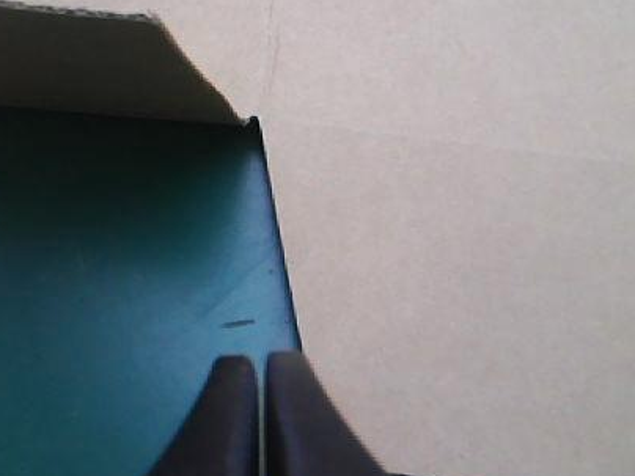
Would you say the surface at (233, 417) lies more than 5 centimeters from where the camera is? Yes or no? Answer: Yes.
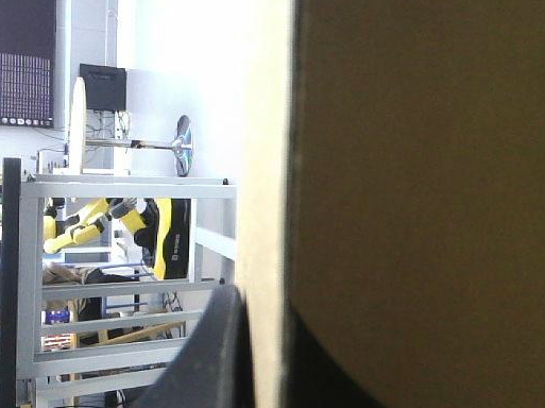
Would you say the surface at (80, 38) lies more than 1000 centimeters from where the camera is? Yes or no? Answer: No.
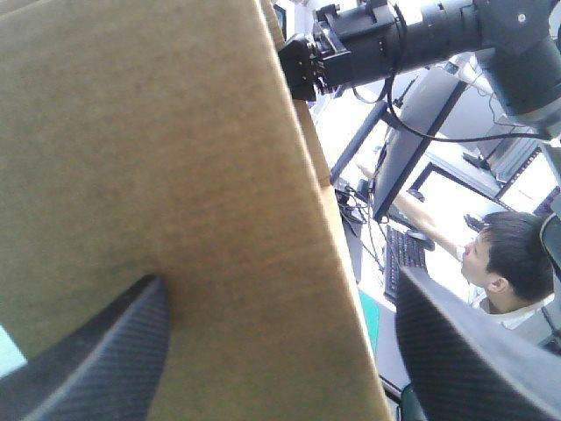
Would you say the surface at (322, 300) lies more than 5 centimeters from where the camera is? Yes or no? Answer: Yes.
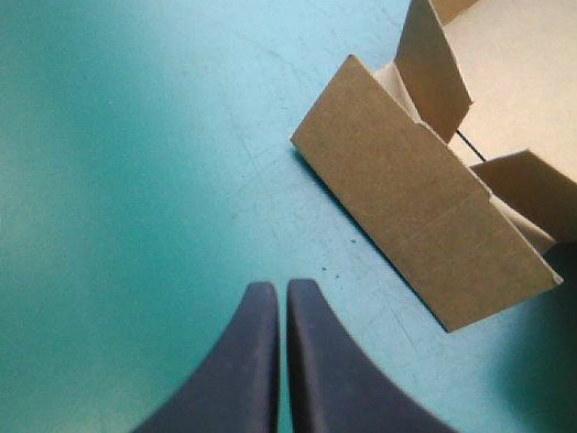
Would you say the surface at (241, 89) lies more than 90 centimeters from where the camera is? Yes or no? Answer: No.
